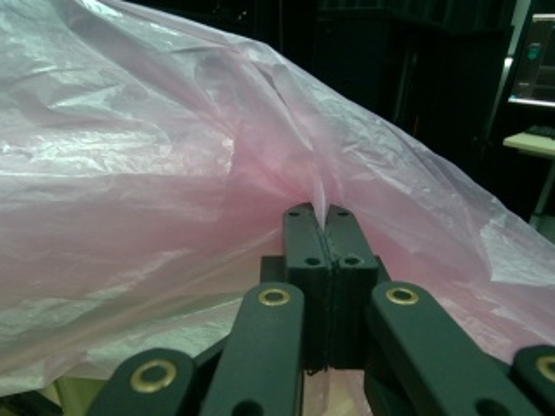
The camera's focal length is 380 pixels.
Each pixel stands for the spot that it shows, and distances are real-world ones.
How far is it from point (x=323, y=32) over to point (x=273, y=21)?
About 24.0 centimeters.
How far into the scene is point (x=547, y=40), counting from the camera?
About 147.0 centimeters.
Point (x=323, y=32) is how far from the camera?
About 154.2 centimeters.
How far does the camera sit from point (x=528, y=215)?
About 167.3 centimeters.
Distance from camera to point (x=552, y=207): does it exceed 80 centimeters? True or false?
True.
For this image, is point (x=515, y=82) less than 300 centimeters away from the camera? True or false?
True.
